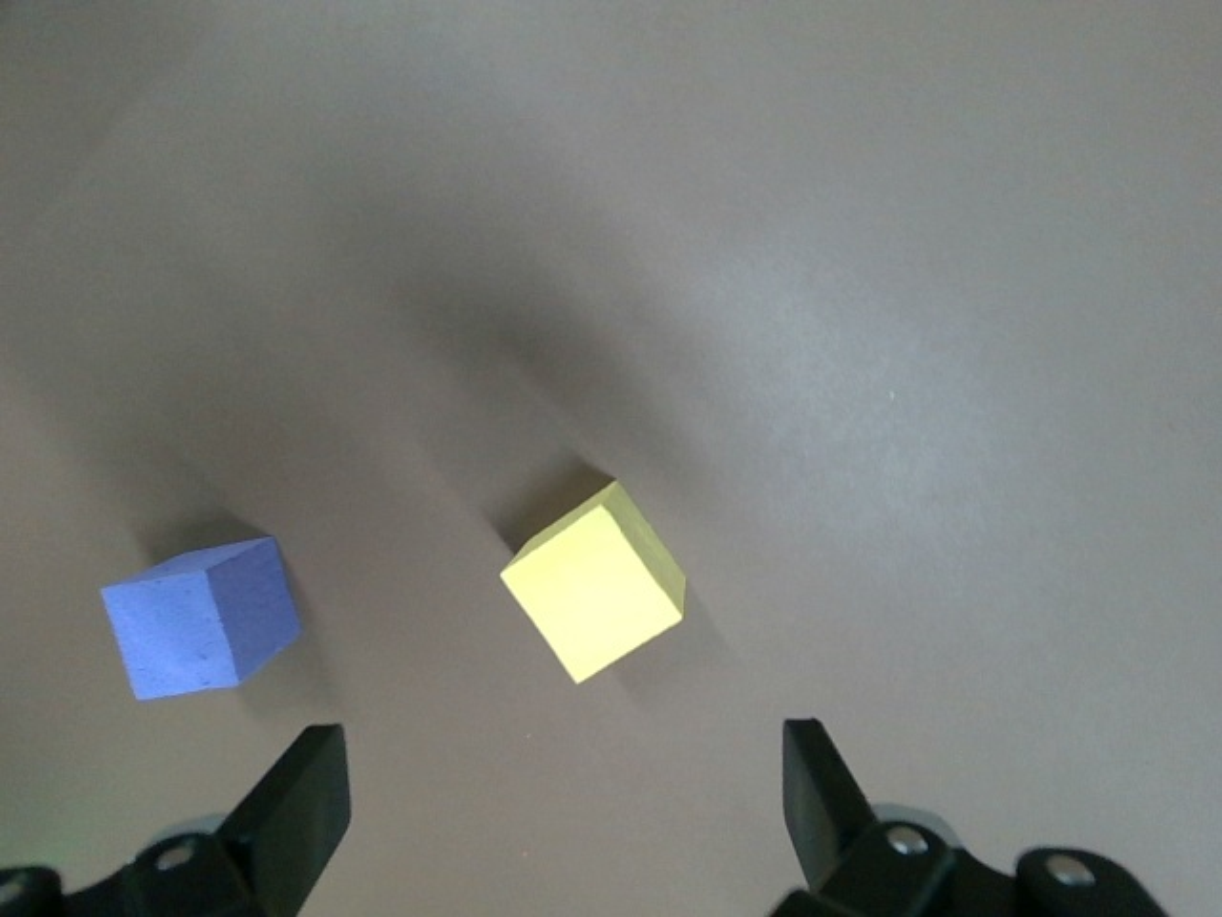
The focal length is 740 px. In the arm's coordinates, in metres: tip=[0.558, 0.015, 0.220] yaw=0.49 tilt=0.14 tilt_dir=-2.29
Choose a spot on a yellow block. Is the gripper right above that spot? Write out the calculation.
Yellow block: at (596, 581)
Spot straight below the gripper: (647, 505)
Gap right in the picture ≈ -0.018 m
Gap up in the picture ≈ -0.022 m
Picture right, in the arm's axes = (cos(yaw), sin(yaw)) = (cos(0.49), sin(0.49)) = (0.882, 0.471)
Picture up, in the arm's axes = (-sin(yaw), cos(yaw)) = (-0.471, 0.882)
Move = gap right × picture right + gap up × picture up = -0.018 × (0.882, 0.471) + (-0.022) × (-0.471, 0.882) = (-0.006, -0.028) m
Goal = tip + move = (0.558, 0.015) + (-0.006, -0.028) = (0.552, -0.013) m
Length of the move = √((-0.006)² + (-0.028)²) = 0.029 m
Lined up (within 0.02 m)? 0.029 ≥ 0.02, so no
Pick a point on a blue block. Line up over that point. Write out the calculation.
Blue block: at (201, 619)
Spot straight below the gripper: (647, 505)
Gap right in the picture ≈ -0.214 m
Gap up in the picture ≈ -0.046 m
Picture right, in the arm's axes = (cos(yaw), sin(yaw)) = (cos(0.49), sin(0.49)) = (0.882, 0.471)
Picture up, in the arm's axes = (-sin(yaw), cos(yaw)) = (-0.471, 0.882)
Move = gap right × picture right + gap up × picture up = -0.214 × (0.882, 0.471) + (-0.046) × (-0.471, 0.882) = (-0.167, -0.141) m
Goal = tip + move = (0.558, 0.015) + (-0.167, -0.141) = (0.391, -0.126) m
Length of the move = √((-0.167)² + (-0.141)²) = 0.219 m
Already lined up (within 0.02 m)? 0.219 ≥ 0.02, so no
